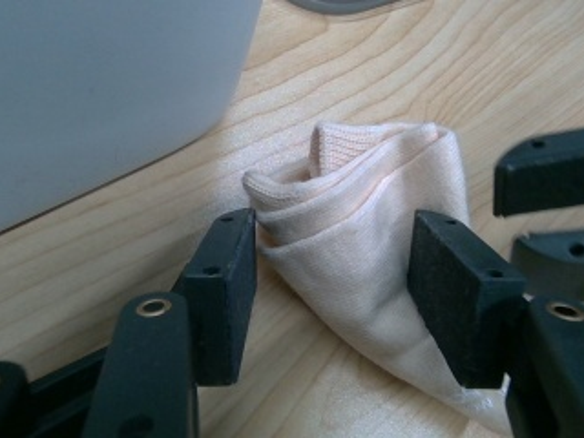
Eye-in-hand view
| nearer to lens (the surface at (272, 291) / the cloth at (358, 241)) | the cloth at (358, 241) |
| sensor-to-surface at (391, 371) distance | 0.106 m |
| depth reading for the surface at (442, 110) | 0.178 m |
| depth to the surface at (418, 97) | 0.177 m |
